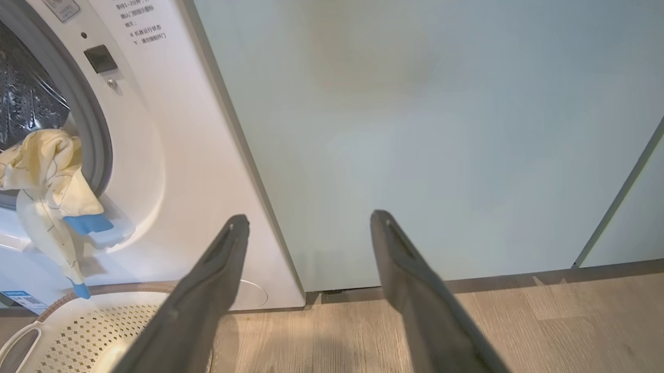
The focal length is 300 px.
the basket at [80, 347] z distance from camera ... 50 cm.
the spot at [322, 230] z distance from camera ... 39 cm.
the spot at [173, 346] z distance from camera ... 6 cm.
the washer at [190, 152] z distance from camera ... 30 cm.
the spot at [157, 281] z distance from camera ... 47 cm.
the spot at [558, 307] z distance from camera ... 51 cm.
